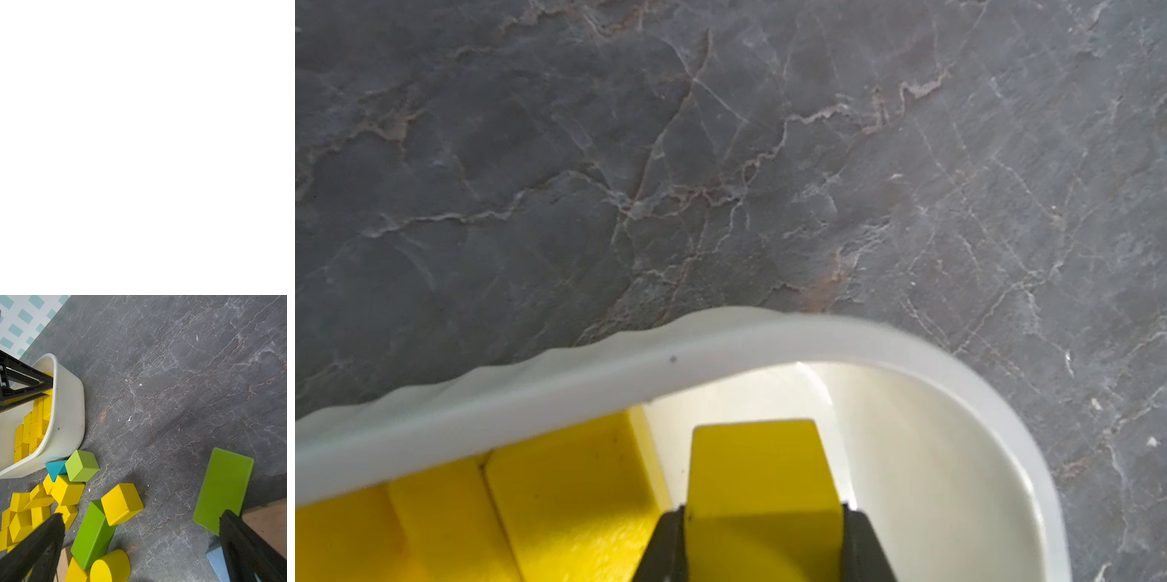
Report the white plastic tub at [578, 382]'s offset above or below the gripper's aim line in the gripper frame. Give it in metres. 0.046 m up
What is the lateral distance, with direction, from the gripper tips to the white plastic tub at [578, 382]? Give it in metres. 0.023 m to the left
